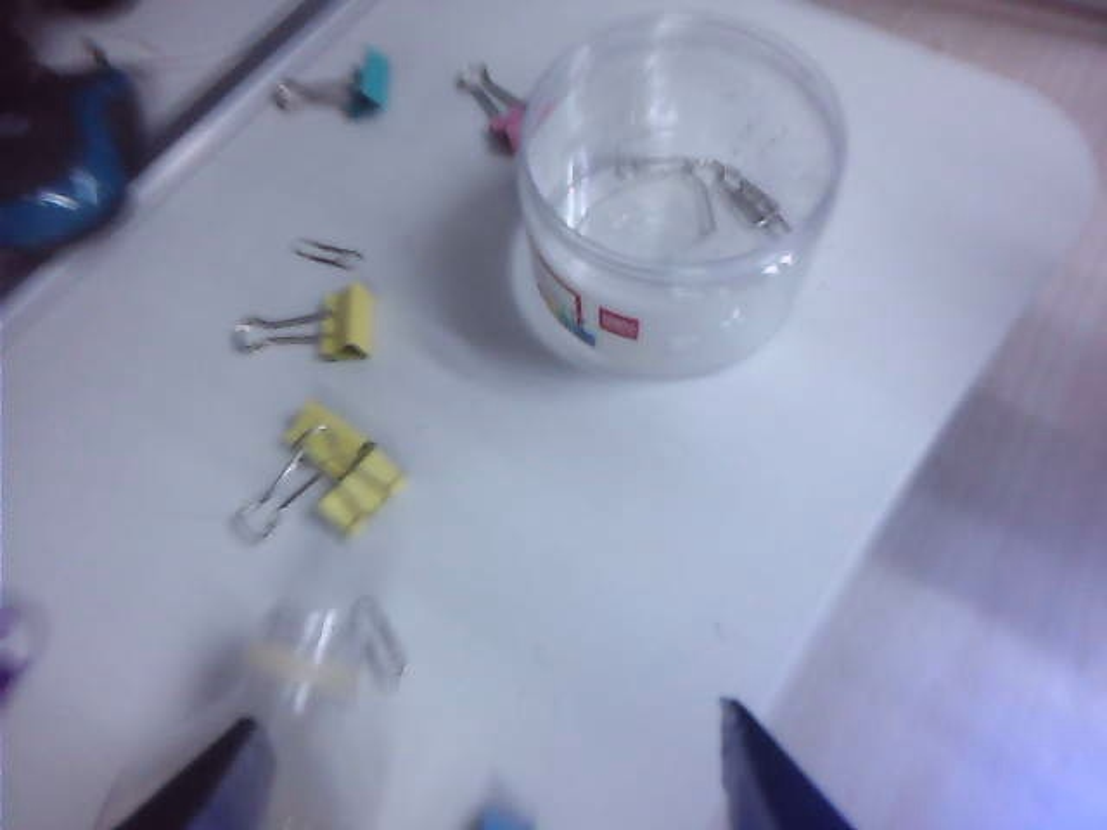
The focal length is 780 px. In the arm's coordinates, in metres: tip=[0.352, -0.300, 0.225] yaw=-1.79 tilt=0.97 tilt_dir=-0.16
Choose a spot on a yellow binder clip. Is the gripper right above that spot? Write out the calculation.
Yellow binder clip: at (343, 336)
Where the gripper would land: (574, 780)
Error right in the image ~ -0.082 m
Error up in the image ~ 0.139 m
Image right, in the arm's axes = (cos(yaw), sin(yaw)) = (cos(-1.79), sin(-1.79)) = (-0.217, -0.976)
Image up, in the arm's axes = (-sin(yaw), cos(yaw)) = (0.976, -0.217)
Move = error right * image right + error up * image up = -0.082 * (-0.217, -0.976) + 0.139 * (0.976, -0.217) = (0.153, 0.050) m
Target = tip + move = (0.352, -0.300) + (0.153, 0.050) = (0.505, -0.250) m
Distance to move = sqrt(0.153**2 + 0.050**2) = 0.161 m
Lined up (within 0.02 m)? 0.161 >= 0.02, so no
